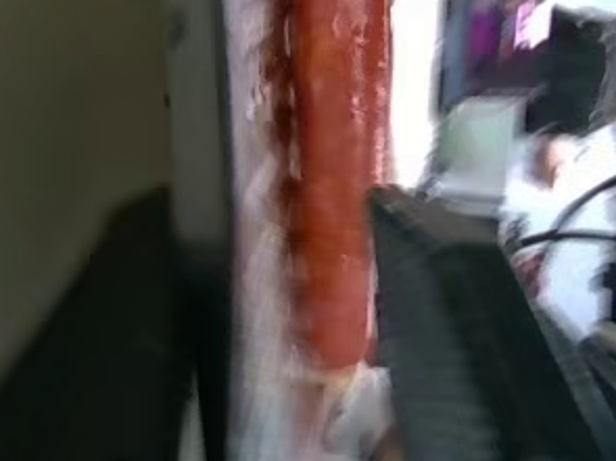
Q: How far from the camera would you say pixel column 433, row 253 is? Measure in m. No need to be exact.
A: 0.07
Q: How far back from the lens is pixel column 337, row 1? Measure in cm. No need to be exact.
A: 10
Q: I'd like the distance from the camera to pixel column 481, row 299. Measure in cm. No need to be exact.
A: 7
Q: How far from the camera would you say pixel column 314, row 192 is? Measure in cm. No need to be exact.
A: 11
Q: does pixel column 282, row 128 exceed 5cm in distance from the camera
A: yes
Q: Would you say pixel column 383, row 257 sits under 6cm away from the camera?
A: no
